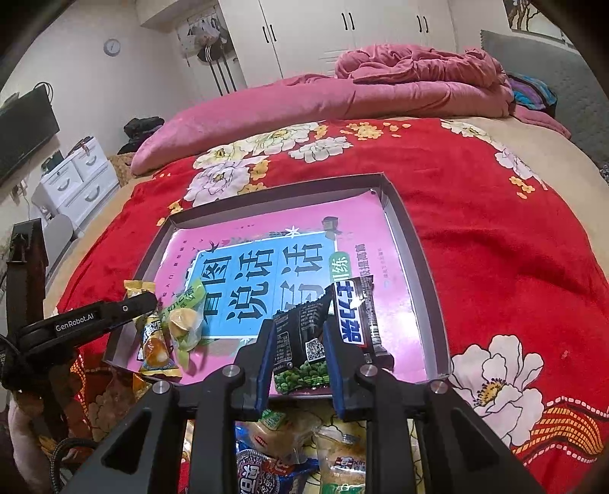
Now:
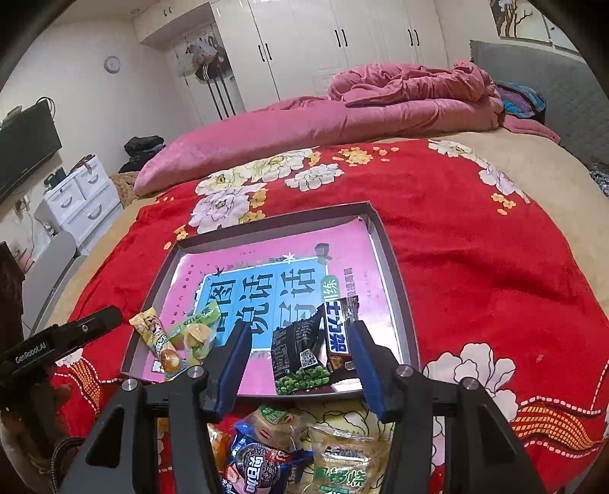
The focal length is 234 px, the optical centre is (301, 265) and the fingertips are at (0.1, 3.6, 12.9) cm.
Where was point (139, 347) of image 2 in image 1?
[124, 332]
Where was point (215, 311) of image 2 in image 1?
[198, 290]
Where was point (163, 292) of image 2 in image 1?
[152, 270]
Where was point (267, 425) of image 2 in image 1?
[263, 431]
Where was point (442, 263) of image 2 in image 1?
[465, 244]
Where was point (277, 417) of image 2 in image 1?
[276, 421]
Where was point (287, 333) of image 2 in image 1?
[290, 318]
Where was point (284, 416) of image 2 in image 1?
[285, 419]
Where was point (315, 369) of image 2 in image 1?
[323, 363]
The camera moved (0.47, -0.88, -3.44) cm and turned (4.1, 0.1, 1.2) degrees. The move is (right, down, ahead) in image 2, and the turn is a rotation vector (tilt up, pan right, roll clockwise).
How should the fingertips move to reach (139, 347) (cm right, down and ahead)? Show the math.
In image 1: (124, 332)
Lens distortion: too large to triangulate
Depth ~ 22.7 cm
Right of the camera ~ -20.2 cm
Down from the camera ~ 10.1 cm
From the fingertips = (right, down, depth) - fingertips = (-20.2, 10.1, 22.7) - (0.1, 3.6, 12.9) = (-20.3, 6.5, 9.8) cm
Between the fingers? no
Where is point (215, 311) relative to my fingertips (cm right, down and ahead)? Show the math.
In image 1: (198, 290)
Lens distortion: too large to triangulate
Depth ~ 24.5 cm
Right of the camera ~ -9.6 cm
Down from the camera ~ 5.0 cm
From the fingertips = (right, down, depth) - fingertips = (-9.6, 5.0, 24.5) - (0.1, 3.6, 12.9) = (-9.7, 1.4, 11.6) cm
Between the fingers? no
